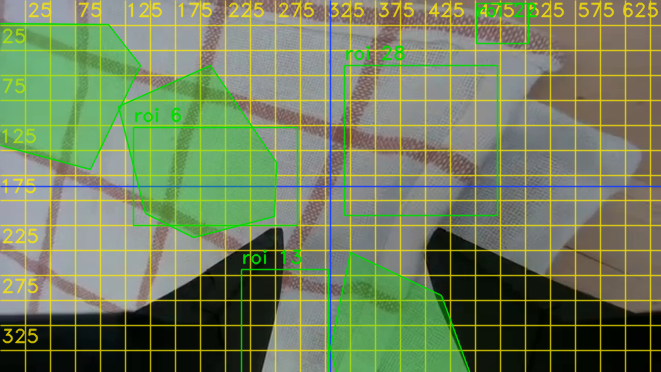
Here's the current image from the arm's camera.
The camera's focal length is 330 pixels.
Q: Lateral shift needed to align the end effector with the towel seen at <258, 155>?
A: Just about 4 centimeters to the left.
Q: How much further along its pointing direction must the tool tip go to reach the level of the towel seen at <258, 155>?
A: Estimated 4 centimeters.
